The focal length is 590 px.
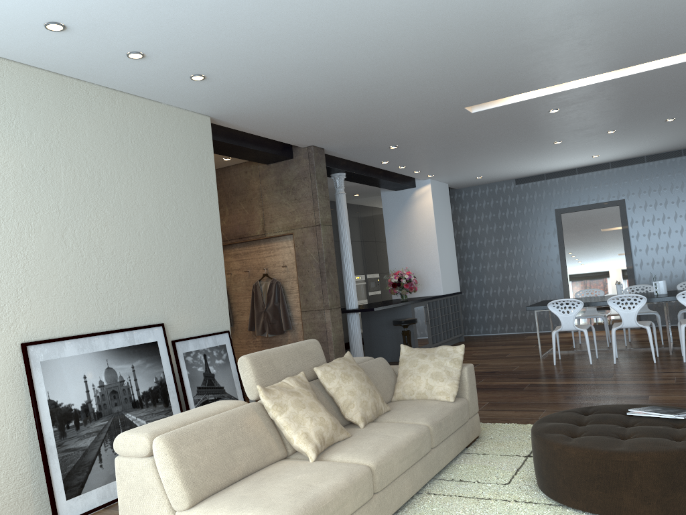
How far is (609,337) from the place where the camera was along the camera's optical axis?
9.03 m

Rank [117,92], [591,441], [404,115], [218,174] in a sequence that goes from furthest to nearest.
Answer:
[218,174], [404,115], [117,92], [591,441]

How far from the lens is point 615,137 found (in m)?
8.60

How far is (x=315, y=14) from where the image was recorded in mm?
3735

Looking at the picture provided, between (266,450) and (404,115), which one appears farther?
(404,115)

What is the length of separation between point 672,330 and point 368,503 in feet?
27.7

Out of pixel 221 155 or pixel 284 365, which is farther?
pixel 221 155

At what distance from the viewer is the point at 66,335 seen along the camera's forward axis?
406 centimetres

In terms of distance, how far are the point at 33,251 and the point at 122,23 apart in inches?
62.3

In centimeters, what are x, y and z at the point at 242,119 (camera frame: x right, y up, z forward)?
(-98, 135, 578)

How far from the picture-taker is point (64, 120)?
4231 mm

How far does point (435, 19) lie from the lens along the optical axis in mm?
3996

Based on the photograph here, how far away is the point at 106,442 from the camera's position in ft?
13.3

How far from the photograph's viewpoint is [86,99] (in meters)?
4.41

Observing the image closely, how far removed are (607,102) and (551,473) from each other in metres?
4.83

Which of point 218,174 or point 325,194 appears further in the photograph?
point 218,174

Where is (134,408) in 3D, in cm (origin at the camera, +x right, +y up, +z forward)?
(-152, -110, 433)

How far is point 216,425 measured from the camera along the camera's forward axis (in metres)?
2.98

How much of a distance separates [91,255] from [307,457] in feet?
7.33

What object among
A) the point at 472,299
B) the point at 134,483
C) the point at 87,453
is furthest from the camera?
the point at 472,299

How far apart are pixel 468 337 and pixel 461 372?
7528 mm

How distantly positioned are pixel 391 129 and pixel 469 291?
6.05 meters

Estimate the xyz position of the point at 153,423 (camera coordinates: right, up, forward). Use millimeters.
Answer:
(-956, -834, 2990)
